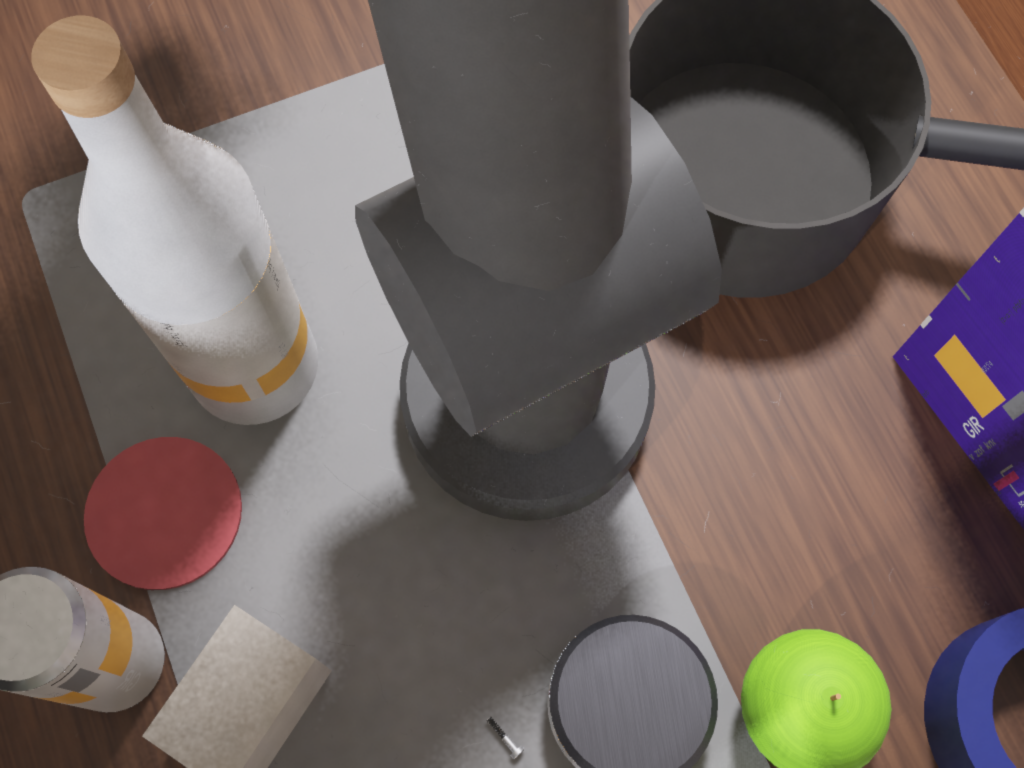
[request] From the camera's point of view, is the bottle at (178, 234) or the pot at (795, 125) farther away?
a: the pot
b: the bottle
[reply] a: the pot
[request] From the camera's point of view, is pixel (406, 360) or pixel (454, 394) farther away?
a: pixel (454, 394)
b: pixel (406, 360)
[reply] b: pixel (406, 360)
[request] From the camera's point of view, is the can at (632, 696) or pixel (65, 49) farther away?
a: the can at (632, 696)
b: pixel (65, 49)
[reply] a: the can at (632, 696)
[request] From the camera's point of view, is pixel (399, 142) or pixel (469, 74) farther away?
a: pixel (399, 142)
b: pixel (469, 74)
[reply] a: pixel (399, 142)
